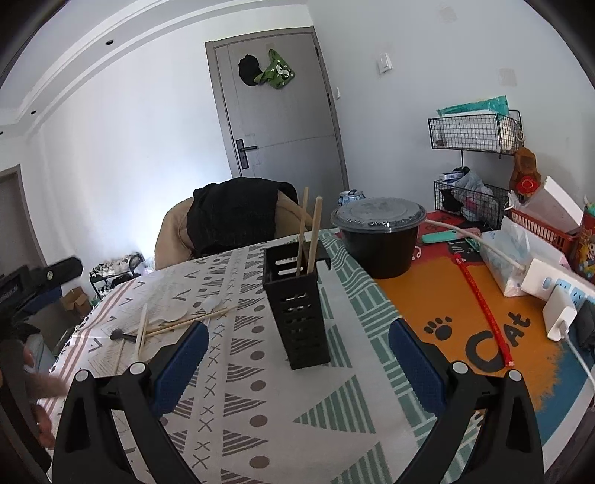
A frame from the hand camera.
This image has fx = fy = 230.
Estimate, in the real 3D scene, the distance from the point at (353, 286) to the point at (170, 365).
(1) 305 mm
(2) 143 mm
1
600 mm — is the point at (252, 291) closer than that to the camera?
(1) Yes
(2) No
1
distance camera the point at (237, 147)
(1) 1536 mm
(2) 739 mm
1
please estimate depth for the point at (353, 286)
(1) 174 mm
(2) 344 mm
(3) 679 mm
2
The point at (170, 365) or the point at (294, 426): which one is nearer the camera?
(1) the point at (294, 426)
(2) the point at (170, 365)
2
